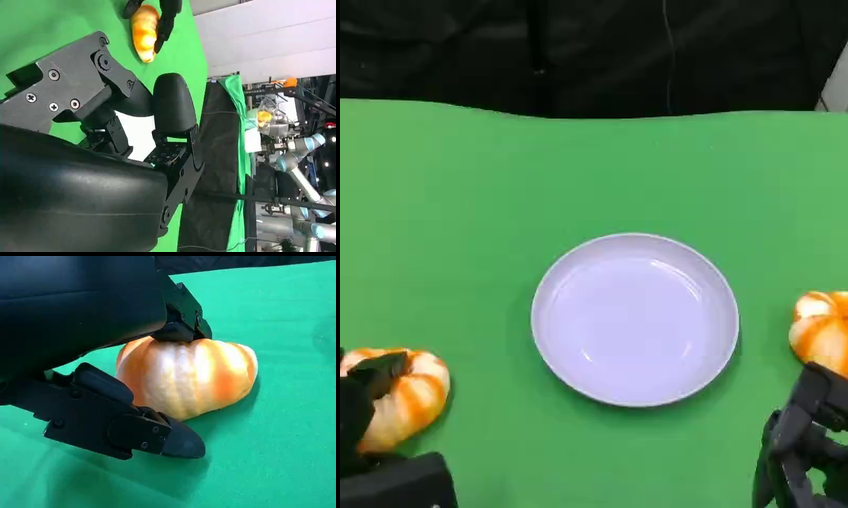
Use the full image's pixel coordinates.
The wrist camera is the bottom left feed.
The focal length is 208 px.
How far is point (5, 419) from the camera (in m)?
0.184
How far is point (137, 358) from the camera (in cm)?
12.9
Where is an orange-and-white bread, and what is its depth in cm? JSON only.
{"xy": [194, 378], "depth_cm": 12.1}
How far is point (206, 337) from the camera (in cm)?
13.9
